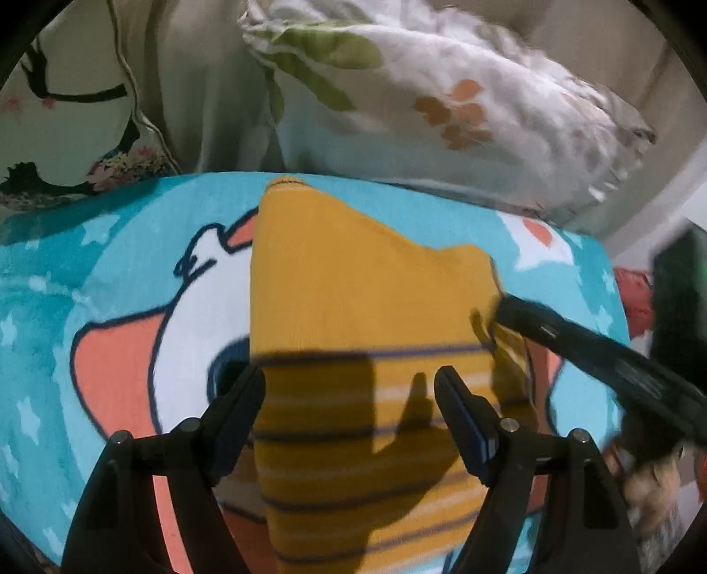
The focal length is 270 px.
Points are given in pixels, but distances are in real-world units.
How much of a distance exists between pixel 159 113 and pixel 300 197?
0.699 ft

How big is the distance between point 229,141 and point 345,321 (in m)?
0.273

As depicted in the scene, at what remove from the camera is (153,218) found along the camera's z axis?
0.214m

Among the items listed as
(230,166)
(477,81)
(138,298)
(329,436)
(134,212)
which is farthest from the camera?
(230,166)

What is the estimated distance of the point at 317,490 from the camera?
0.387ft

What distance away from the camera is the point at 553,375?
0.237 meters

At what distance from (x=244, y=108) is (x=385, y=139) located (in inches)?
6.25

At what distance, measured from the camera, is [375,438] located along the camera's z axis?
0.442ft

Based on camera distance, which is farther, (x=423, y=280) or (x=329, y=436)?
(x=423, y=280)

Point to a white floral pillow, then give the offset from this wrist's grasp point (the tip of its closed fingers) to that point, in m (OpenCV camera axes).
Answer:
(442, 110), offset (0.077, -0.190, 0.048)

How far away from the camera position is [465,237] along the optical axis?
0.278 m

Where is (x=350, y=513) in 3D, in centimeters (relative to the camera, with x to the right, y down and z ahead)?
(0.0, 12.0, 11.6)

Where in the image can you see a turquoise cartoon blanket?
(66, 273)

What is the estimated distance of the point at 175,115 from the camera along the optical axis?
0.206 metres

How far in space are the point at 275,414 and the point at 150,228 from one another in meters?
0.218

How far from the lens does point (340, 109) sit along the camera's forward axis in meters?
0.192

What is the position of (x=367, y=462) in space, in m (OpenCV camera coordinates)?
(0.010, 0.091, 0.130)

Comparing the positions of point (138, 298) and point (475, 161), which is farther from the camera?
point (475, 161)

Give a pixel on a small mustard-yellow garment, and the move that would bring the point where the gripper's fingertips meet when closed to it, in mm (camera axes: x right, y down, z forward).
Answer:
[354, 309], offset (3, -27, 31)

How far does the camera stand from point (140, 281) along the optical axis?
189 mm
